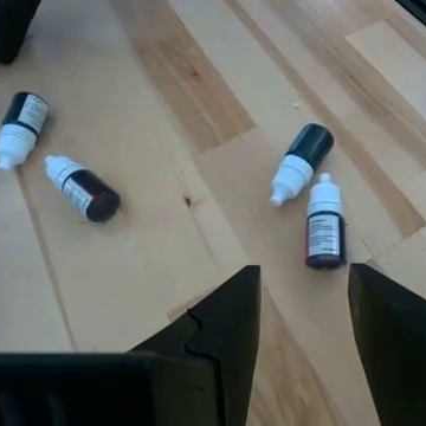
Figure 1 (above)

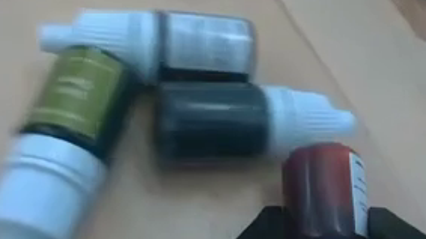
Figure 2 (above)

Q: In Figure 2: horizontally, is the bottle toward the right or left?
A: Left
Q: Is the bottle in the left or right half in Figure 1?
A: Left
